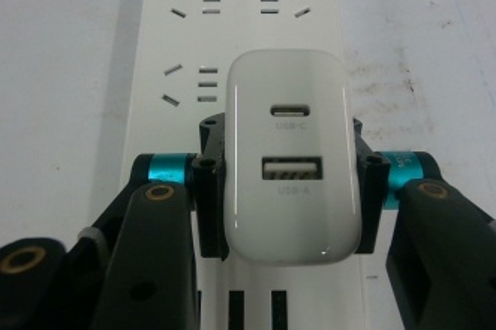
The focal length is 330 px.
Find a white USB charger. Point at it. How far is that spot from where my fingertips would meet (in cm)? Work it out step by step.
Where the fingertips would meet: at (277, 179), depth: about 11.2 cm
White USB charger: at (291, 153), depth: about 8.6 cm
Ahead = object depth - fingertip depth = 8.6 - 11.2 = -2.6 cm
Right of the fingertips: about 0.2 cm
Down from the fingertips: about -0.8 cm
Distance = sqrt(ahead^2 + right^2 + down^2) = sqrt((-2.6)^2 + 0.2^2 + (-0.8)^2) = 2.7 cm
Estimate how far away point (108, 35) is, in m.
0.172
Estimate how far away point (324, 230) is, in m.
0.082
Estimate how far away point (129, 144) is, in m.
0.122
